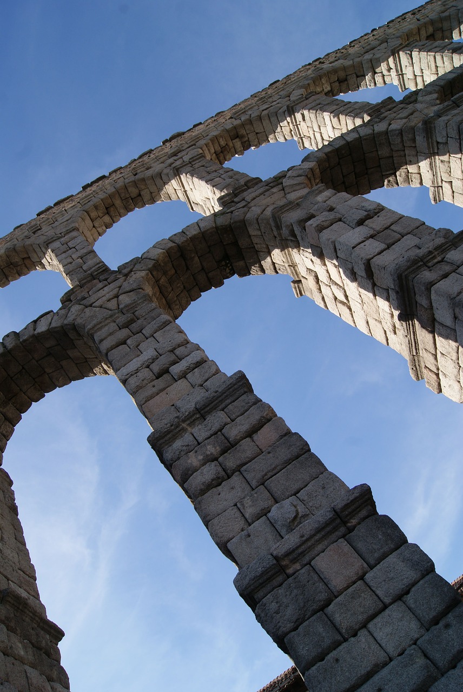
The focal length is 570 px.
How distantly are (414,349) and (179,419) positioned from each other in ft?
8.83

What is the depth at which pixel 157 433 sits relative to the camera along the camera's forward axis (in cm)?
601

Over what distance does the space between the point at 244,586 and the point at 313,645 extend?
0.68 metres

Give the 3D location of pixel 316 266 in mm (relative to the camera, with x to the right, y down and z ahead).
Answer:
(1142, -1062, 7680)

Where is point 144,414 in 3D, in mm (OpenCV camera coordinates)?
(-977, 776, 6445)

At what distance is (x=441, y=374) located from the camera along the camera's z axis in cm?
620

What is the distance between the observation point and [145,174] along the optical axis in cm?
1262

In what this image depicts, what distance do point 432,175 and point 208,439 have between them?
579cm

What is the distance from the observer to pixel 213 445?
569 centimetres

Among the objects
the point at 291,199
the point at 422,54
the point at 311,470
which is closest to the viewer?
the point at 311,470

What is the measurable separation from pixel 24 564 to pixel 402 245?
18.7 feet

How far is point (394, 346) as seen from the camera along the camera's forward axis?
6.86 meters

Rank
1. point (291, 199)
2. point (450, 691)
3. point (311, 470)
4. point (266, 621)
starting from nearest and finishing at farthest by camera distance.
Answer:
1. point (450, 691)
2. point (266, 621)
3. point (311, 470)
4. point (291, 199)

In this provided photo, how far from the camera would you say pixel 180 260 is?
29.1ft

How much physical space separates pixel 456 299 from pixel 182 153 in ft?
29.4

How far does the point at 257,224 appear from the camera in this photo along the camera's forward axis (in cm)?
839

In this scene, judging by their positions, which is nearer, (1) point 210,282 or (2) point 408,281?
(2) point 408,281

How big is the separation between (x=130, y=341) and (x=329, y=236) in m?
2.87

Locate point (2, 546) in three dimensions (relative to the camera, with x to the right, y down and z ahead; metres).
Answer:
(-2.61, 2.29, 6.54)

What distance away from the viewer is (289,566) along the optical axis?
4547 mm

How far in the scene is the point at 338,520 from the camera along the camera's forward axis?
4.63 m

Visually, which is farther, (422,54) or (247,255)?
(422,54)

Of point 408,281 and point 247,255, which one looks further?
point 247,255
